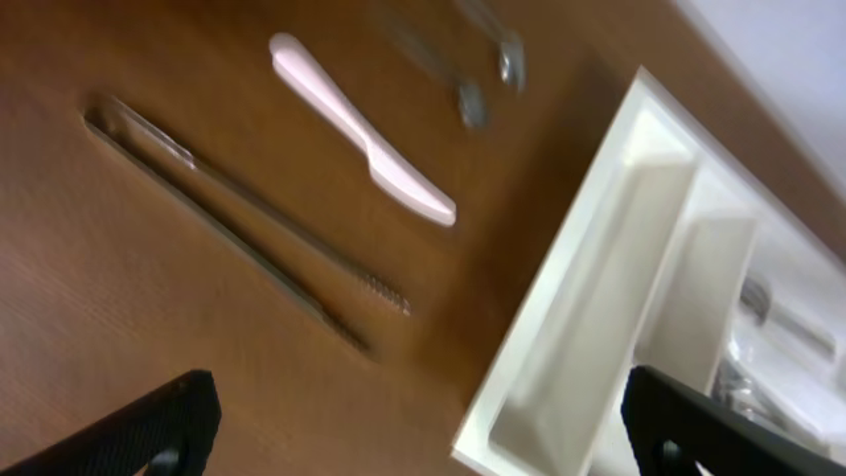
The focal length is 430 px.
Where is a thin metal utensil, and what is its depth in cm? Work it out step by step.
Pixel: (93, 114)
Endpoints: (84, 111), (357, 349)
Apparent span = √((357 − 84)² + (349 − 111)²) = 362 px
True span ≈ 22.1 cm
Depth = focal length × true span / apparent span = 430 × 22.1 / 362 = 26.3 cm
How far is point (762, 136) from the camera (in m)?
0.495
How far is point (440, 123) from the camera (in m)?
0.341
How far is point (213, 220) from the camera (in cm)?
26.9
